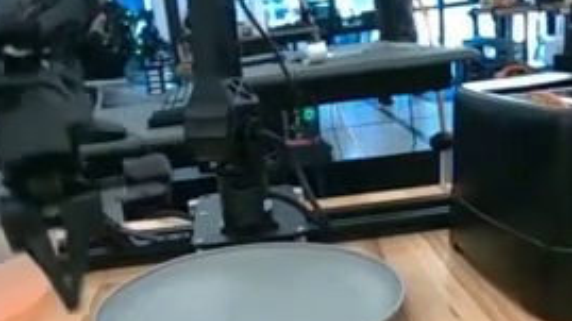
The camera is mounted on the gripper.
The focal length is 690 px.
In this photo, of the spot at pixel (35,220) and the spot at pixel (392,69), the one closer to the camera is the spot at pixel (35,220).
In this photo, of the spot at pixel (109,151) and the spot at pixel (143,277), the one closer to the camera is the spot at pixel (109,151).
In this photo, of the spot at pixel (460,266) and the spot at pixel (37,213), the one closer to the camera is the spot at pixel (37,213).
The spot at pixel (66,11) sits 20.6 inches from the camera.
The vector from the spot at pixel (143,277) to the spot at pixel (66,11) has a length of 9.9 inches.
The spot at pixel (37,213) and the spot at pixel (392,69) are 33.2 inches apart.
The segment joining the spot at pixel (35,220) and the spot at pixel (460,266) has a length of 15.3 inches.
